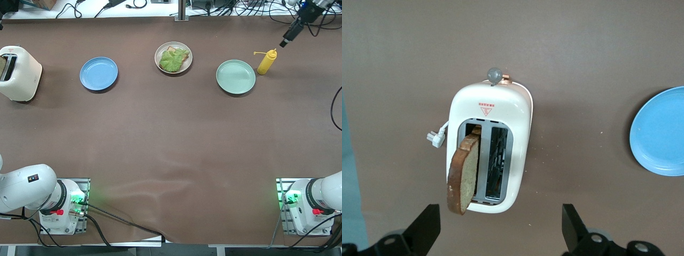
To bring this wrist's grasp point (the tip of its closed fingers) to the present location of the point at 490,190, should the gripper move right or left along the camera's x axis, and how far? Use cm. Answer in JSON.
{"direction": "left", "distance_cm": 3.1}

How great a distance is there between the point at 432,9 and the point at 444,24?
39 mm

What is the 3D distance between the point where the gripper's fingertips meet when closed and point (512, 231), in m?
0.455

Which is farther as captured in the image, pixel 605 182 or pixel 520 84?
pixel 605 182

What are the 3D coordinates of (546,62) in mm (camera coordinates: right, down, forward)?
(68, -146, 442)

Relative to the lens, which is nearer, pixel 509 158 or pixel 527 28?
pixel 509 158

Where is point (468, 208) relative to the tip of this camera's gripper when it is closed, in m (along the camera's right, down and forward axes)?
(-0.071, 0.074, 0.196)

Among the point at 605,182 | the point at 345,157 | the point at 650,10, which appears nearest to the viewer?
the point at 650,10

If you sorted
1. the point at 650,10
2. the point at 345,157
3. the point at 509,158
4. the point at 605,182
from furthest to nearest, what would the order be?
the point at 345,157, the point at 605,182, the point at 650,10, the point at 509,158

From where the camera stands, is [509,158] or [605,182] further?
[605,182]

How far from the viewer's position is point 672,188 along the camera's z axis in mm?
493

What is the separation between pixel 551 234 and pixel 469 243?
23.6 centimetres

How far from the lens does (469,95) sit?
31.2cm

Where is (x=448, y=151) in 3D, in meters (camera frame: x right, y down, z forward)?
(-0.109, 0.035, 0.341)

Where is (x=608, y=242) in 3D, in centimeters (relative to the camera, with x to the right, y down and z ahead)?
(4.6, 5.6, 10.1)

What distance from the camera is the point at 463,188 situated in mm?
289

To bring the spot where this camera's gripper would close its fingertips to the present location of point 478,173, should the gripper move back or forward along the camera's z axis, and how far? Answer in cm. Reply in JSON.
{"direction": "forward", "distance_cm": 18.5}

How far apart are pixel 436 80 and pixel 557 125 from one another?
0.970 feet

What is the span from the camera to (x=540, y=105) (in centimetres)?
46.7

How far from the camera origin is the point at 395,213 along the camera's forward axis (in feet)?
1.910

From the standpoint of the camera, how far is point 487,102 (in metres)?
0.310

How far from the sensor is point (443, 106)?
19.13 inches

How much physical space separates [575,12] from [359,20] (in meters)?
0.464

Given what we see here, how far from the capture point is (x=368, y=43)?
1.516 feet

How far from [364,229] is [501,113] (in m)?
0.610

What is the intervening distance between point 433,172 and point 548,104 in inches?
13.38

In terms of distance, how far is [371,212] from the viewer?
23.18 inches
